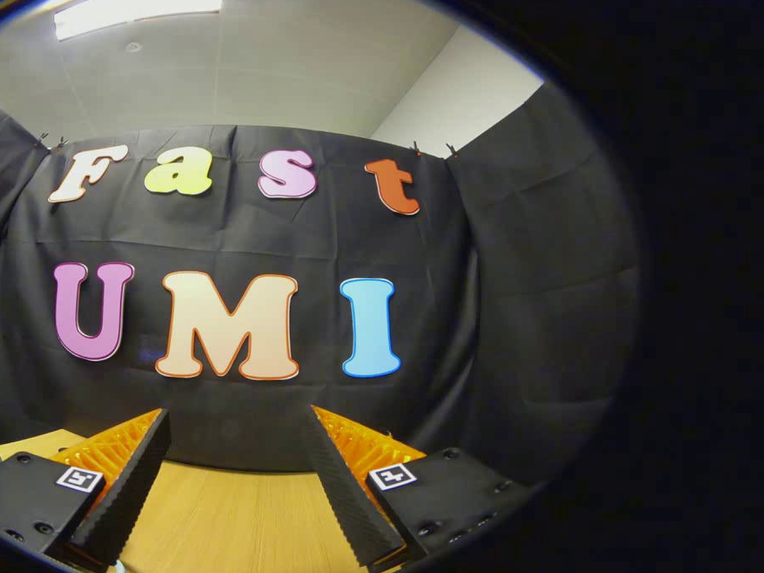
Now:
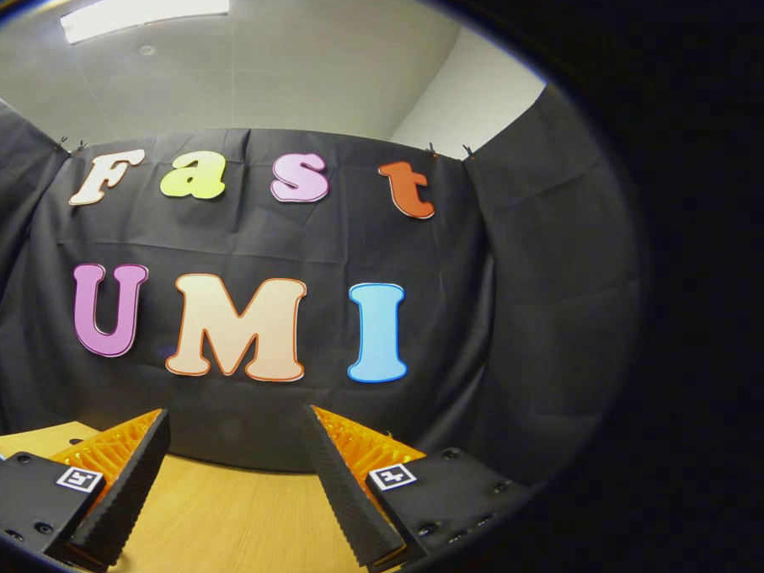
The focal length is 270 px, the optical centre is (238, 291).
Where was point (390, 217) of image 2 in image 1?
[377, 213]
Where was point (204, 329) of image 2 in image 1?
[194, 329]
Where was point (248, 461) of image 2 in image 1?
[246, 463]
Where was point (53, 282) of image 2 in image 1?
[32, 283]
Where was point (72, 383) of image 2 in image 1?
[57, 389]
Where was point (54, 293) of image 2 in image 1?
[34, 295]
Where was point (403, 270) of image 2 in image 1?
[391, 265]
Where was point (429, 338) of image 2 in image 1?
[420, 331]
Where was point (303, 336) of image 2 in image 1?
[296, 333]
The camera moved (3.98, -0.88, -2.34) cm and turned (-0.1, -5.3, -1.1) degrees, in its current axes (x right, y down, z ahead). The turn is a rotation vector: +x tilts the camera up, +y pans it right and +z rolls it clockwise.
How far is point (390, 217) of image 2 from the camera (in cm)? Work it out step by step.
Same point in image 1: (377, 213)
Lens distortion: too large to triangulate
Estimated depth ≈ 76.0 cm
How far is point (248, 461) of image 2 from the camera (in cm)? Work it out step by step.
Same point in image 1: (246, 463)
Lens distortion: too large to triangulate
Estimated depth ≈ 63.4 cm
